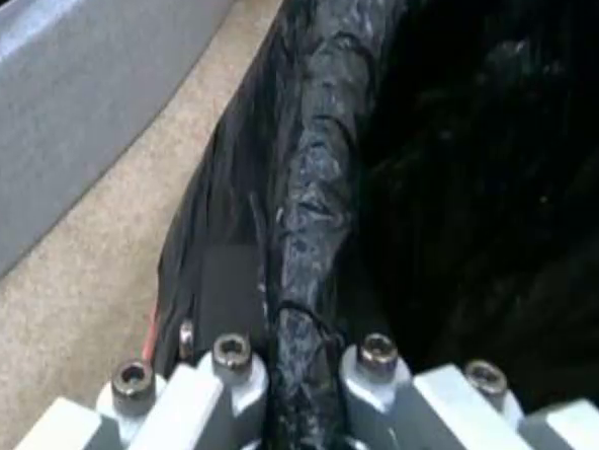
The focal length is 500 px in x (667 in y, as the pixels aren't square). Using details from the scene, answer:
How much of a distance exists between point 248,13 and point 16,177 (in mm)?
429

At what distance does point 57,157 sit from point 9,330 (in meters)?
0.144

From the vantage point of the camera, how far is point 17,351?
0.452m

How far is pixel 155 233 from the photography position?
544 mm

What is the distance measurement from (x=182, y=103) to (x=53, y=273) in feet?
0.810

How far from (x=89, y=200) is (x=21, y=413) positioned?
20.2 cm

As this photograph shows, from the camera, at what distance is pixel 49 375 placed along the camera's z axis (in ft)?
1.456

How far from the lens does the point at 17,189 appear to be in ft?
1.520

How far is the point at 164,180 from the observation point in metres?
0.583

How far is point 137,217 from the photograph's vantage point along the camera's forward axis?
1.811 ft

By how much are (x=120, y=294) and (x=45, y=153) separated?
13.6cm

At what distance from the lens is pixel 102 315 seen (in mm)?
483

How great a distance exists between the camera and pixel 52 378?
17.44 inches

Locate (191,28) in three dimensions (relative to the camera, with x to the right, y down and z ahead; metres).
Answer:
(-0.146, -0.199, 0.651)

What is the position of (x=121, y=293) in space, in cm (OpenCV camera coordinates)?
(-18.8, 5.4, 49.9)

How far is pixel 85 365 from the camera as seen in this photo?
17.89 inches

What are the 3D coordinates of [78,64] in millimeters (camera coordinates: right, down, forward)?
(-227, -125, 479)
